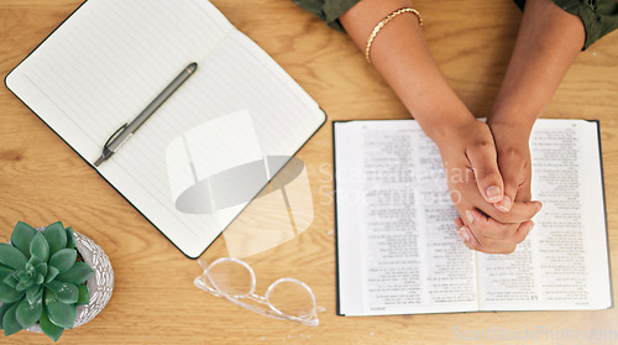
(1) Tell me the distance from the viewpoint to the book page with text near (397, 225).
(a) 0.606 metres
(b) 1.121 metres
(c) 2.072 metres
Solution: a
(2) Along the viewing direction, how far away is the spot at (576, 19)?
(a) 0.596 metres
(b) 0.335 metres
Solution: a
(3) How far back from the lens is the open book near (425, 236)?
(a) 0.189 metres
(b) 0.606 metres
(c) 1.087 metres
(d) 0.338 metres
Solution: b
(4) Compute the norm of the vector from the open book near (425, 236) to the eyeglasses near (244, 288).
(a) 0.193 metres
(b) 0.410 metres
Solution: a
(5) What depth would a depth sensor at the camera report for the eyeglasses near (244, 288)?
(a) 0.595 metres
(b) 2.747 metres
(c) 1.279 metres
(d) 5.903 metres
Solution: a
